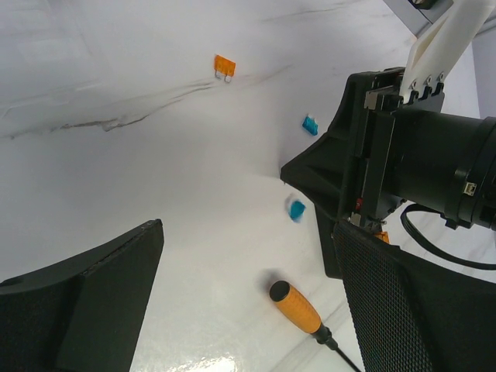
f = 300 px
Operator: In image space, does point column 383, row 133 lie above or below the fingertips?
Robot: above
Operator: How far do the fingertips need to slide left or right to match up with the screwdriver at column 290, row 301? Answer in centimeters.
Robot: 3.9 cm right
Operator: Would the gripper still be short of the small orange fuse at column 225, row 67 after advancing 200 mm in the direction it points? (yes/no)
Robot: no
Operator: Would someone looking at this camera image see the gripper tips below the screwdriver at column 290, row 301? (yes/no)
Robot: no
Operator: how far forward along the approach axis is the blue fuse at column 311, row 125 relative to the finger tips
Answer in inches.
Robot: about 6.4 in
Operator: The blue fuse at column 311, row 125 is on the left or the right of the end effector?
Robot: right
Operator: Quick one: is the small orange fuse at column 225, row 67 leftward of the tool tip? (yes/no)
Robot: yes
